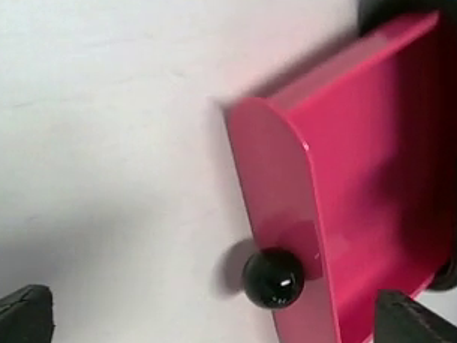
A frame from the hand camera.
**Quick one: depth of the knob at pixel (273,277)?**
278 mm

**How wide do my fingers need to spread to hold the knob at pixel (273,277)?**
30 mm

